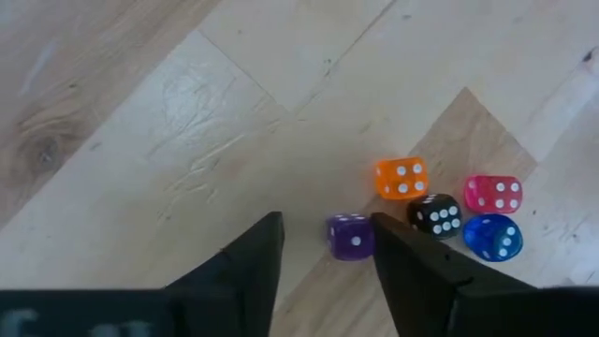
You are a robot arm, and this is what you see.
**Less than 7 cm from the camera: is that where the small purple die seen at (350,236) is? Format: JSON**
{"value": false}

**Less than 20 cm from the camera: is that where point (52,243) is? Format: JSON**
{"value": true}

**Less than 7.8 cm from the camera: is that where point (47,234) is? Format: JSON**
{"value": false}

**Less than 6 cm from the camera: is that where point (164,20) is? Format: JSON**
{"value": false}

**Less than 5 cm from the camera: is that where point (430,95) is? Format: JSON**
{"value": false}

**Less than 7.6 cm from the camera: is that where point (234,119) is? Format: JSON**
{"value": false}

